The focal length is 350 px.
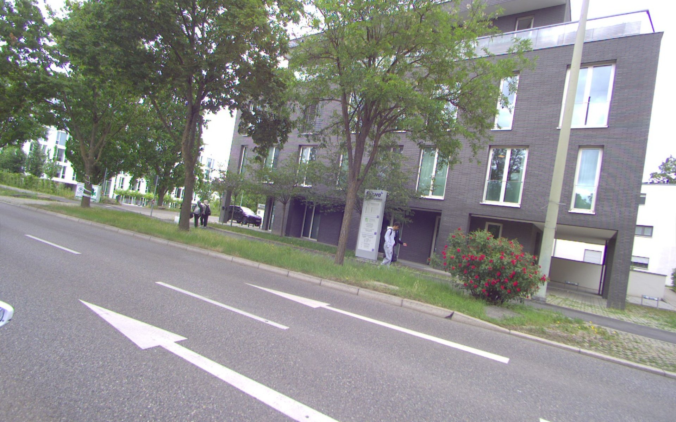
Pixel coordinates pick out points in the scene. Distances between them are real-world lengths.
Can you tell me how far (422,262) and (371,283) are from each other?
12.1m

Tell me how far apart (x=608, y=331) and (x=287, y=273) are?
24.8 feet

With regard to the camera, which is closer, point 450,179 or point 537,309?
point 537,309

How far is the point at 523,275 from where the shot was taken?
24.0 feet

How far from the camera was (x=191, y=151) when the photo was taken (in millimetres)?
13856

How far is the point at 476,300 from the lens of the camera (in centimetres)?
824

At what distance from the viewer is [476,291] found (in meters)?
7.94

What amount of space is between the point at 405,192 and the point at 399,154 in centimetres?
432

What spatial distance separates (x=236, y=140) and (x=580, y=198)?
2343 centimetres

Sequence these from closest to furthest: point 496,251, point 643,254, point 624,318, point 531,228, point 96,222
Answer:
point 496,251
point 624,318
point 96,222
point 531,228
point 643,254

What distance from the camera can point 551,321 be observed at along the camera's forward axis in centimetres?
743

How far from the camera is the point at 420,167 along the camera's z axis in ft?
61.7

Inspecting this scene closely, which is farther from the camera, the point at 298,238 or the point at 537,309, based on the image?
the point at 298,238

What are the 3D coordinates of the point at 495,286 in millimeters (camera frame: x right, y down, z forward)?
(3430, 1404, 7653)

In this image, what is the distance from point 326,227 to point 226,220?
9497 mm

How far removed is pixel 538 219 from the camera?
15.1 m

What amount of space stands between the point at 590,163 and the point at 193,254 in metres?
15.7

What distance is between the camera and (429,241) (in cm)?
1931

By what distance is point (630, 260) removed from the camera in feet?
43.4

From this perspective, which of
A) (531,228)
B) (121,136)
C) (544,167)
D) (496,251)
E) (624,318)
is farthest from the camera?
(121,136)

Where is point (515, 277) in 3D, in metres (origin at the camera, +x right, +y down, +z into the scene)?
(3.78, 1.19, 7.46)

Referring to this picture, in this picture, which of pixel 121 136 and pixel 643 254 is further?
pixel 643 254

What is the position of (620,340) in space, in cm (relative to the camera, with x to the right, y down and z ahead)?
(566, 232, 698)
